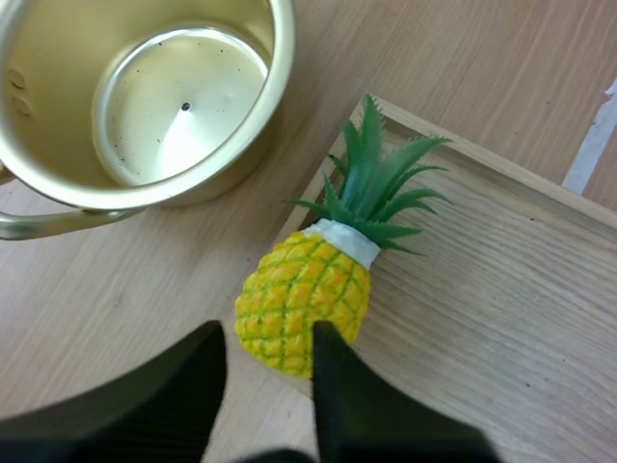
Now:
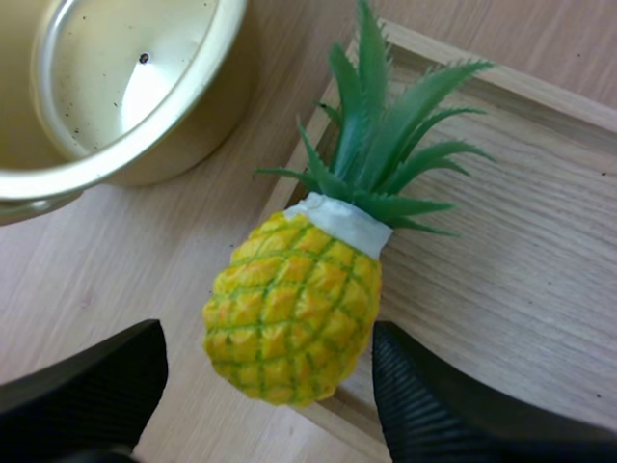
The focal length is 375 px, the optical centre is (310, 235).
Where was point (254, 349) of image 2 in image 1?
[279, 327]
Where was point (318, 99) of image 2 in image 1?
[327, 151]
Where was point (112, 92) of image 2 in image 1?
[157, 130]
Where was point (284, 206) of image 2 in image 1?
[298, 229]
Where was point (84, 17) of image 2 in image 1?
[138, 71]
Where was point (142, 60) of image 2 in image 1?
[184, 107]
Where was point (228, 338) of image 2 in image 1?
[259, 319]
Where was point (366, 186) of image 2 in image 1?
[363, 216]
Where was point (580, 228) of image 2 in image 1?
[516, 257]
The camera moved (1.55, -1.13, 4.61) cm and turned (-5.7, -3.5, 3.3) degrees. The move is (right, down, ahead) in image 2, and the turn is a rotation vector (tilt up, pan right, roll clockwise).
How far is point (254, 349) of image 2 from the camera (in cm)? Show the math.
Same point in image 1: (279, 327)
Lens distortion: small
With the camera's turn undone = (279, 327) rotated by (5.7, 3.5, -3.3) degrees = (307, 289)
Shift in y = 289 - 349 = -60 px
Pixels from centre = 289 - 235 = 54 px
Depth = (focal length × move down - pixels from centre × move ahead) / shift = (375 × (-1.13) - 54 × 4.61) / (-60) = (-423.75 - 248.94) / (-60) = -672.69 / (-60) = 11.2 cm
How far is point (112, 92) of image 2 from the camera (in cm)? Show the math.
Same point in image 1: (157, 130)
Lens distortion: small
With the camera's turn undone = (157, 130) rotated by (5.7, 3.5, -3.3) degrees = (172, 100)
Shift in x = 172 - 112 = 60 px
Pixels from centre = 172 - 310 = -138 px
Depth = (focal length × move right - pixels from centre × move ahead) / shift = (375 × 1.55 - (-138) × 4.61) / 60 = (581.25 - (-636.18)) / 60 = 1217.43 / 60 = 20.3 cm
